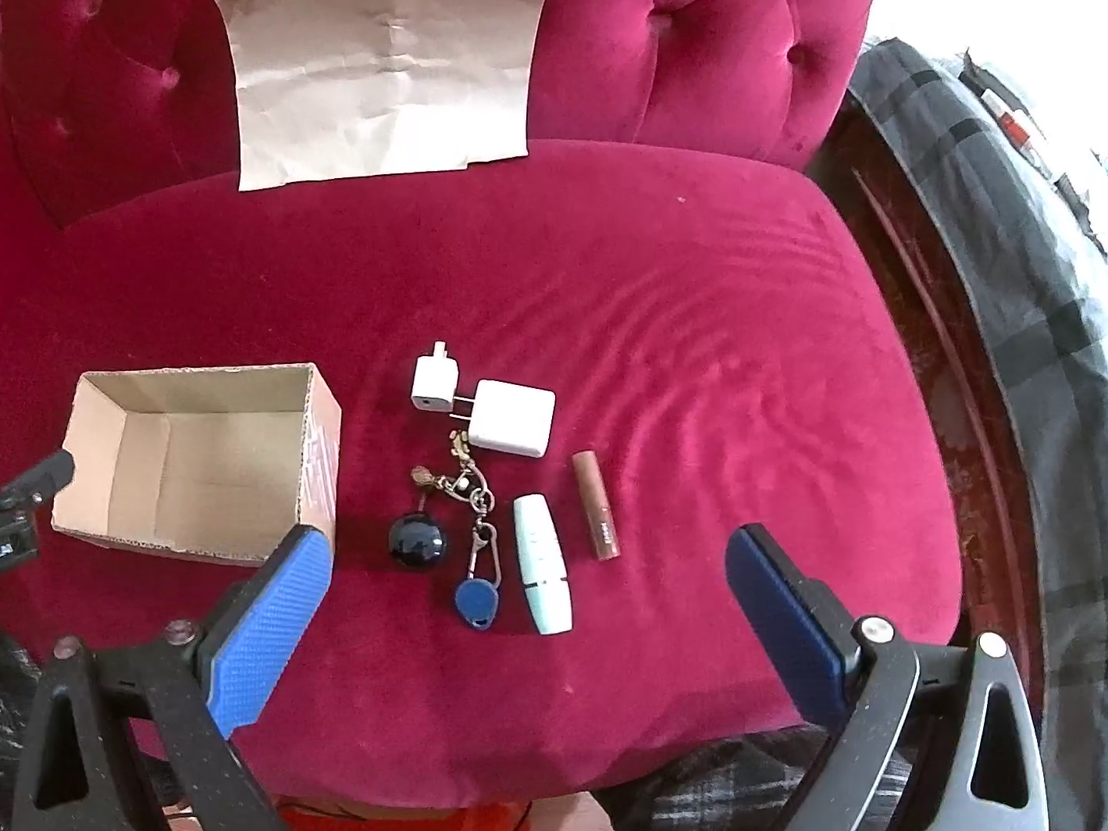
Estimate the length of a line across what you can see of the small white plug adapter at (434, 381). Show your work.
True size ≈ 4.8 cm
Edges: (430, 411), (441, 342)
Size in the image = √((441 − 430)² + (411 − 342)²) = 70 px
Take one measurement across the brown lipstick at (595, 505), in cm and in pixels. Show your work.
True size ≈ 7.3 cm
Edges: (582, 450), (609, 559)
Size in the image = √((609 − 582)² + (559 − 450)²) = 112 px
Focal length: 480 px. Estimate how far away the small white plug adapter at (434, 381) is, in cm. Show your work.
Distance from the camera = focal length × true size / size in the image = 480 × 4.8 / 70 = 32.9 cm
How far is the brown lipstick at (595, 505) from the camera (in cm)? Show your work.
Distance from the camera = focal length × true size / size in the image = 480 × 7.3 / 112 = 31.3 cm
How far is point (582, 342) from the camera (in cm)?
36.3
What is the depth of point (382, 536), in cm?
29.0
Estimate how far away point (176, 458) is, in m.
0.286
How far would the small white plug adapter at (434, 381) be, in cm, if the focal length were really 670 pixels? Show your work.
Distance from the camera = focal length × true size / size in the image = 670 × 4.8 / 70 = 45.9 cm
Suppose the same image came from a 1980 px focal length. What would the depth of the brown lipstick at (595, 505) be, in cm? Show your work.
Distance from the camera = focal length × true size / size in the image = 1980 × 7.3 / 112 = 129.1 cm
